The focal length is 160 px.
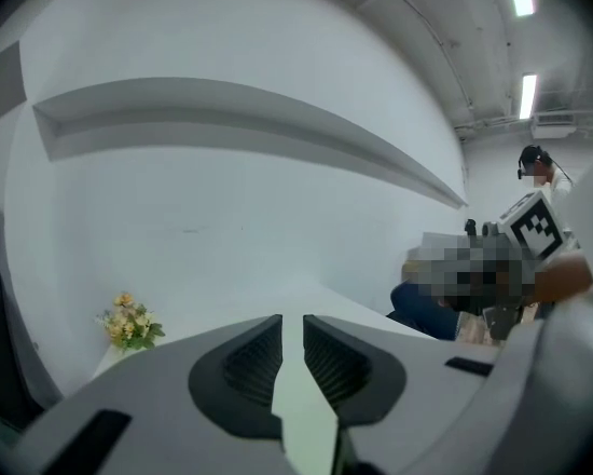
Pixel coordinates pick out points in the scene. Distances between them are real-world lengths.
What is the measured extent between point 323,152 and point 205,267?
0.698 metres

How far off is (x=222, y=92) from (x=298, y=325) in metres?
0.751

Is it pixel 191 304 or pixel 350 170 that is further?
pixel 350 170

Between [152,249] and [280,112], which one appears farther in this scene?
[280,112]

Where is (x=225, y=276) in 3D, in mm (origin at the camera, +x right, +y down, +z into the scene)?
(-248, 139, 533)

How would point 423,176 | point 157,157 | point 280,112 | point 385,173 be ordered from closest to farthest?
1. point 157,157
2. point 280,112
3. point 385,173
4. point 423,176

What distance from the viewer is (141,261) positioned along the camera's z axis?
38.8 cm

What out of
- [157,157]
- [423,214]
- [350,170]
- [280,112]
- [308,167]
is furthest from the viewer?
[423,214]

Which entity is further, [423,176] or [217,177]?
[423,176]

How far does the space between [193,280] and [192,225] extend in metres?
0.185

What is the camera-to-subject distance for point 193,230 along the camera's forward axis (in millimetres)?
470

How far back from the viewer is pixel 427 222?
1.455 metres

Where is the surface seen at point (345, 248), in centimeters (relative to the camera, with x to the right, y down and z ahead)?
(25.2, 5.8, 82.0)

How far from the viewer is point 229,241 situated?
0.533 m

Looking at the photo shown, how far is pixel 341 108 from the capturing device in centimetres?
54.3

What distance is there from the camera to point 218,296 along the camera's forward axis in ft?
1.711

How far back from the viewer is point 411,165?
1018 mm

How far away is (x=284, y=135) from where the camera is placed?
60.5cm

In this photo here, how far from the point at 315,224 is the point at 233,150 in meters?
0.441

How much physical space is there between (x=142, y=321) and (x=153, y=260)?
19.1cm

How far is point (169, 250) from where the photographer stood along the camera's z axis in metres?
0.435

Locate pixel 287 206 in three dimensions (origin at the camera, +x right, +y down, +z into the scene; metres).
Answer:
(-0.036, -0.122, 0.637)

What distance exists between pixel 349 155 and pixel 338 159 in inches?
3.97
